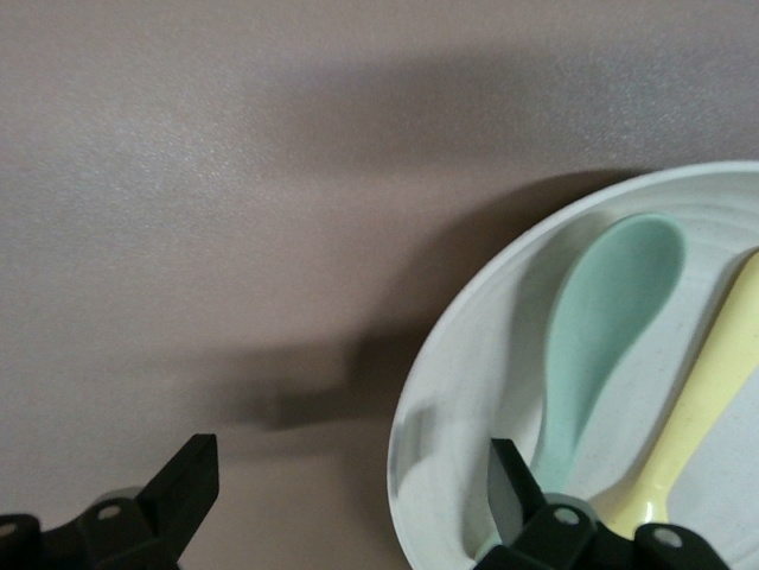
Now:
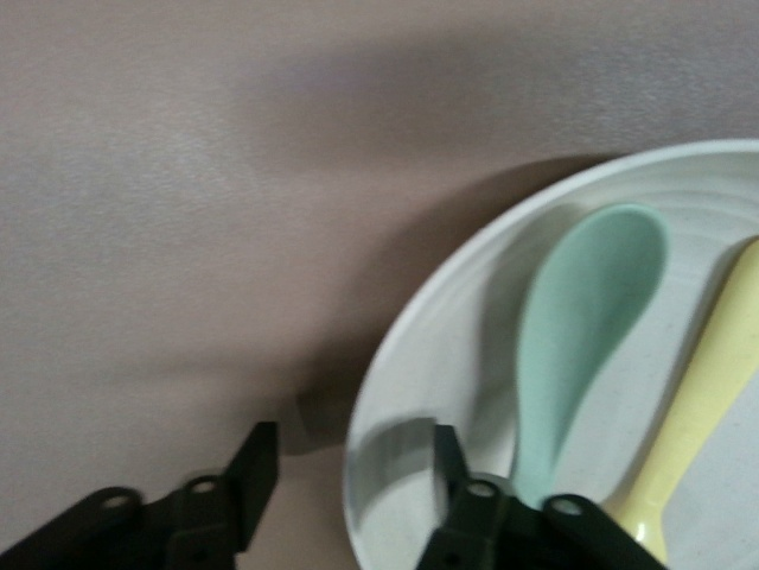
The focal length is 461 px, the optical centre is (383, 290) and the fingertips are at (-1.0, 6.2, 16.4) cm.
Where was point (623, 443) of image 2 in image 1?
[634, 431]
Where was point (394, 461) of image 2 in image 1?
[427, 440]
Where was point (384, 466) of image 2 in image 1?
[419, 439]
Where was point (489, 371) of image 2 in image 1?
[516, 360]
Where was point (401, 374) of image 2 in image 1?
[439, 359]
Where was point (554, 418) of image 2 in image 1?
[576, 406]
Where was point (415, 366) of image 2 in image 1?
[452, 353]
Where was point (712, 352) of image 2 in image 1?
[717, 349]
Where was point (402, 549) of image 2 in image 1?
[429, 510]
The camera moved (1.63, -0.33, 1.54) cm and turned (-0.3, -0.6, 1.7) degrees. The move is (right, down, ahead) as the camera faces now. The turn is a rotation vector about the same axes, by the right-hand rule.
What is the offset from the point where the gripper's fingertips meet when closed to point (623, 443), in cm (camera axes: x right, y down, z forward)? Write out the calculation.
In image 1: (634, 431)
Lens distortion: small
Without the rotation = (634, 431) rotated by (0.3, 0.6, -1.7) degrees = (644, 422)
Disparity in x = 644 − 623 = 21 px
Pixels from centre = 644 − 383 = 261 px
Depth = (focal length × move right − pixels from centre × move ahead) / disparity = (461 × 1.63 − 261 × 1.54) / 21 = (751.43 − 401.94) / 21 = 349.49 / 21 = 16.6 cm
Right of the camera = (x − centre x) × depth / focal length = (623 − 383) × 16.6 / 461 = 8.6 cm
Down from the camera = (y − centre y) × depth / focal length = (443 − 290) × 16.6 / 461 = 5.5 cm
Offset = (right, down, depth) − fingertips = (8.6, 5.5, 16.6) − (-1.0, 6.2, 16.4) = (9.6, -0.7, 0.2) cm
Between the fingers? no
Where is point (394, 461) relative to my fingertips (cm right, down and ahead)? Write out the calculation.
In image 1: (427, 440)
Lens distortion: small
Without the rotation = (427, 440) rotated by (0.3, 0.6, -1.7) degrees = (436, 436)
Disparity in x = 436 − 394 = 42 px
Pixels from centre = 436 − 383 = 53 px
Depth = (focal length × move right − pixels from centre × move ahead) / disparity = (461 × 1.63 − 53 × 1.54) / 42 = (751.43 − 81.62) / 42 = 669.81 / 42 = 15.9 cm
Right of the camera = (x − centre x) × depth / focal length = (394 − 383) × 15.9 / 461 = 0.4 cm
Down from the camera = (y − centre y) × depth / focal length = (461 − 290) × 15.9 / 461 = 5.9 cm
Offset = (right, down, depth) − fingertips = (0.4, 5.9, 15.9) − (-1.0, 6.2, 16.4) = (1.4, -0.3, -0.5) cm
Between the fingers? yes
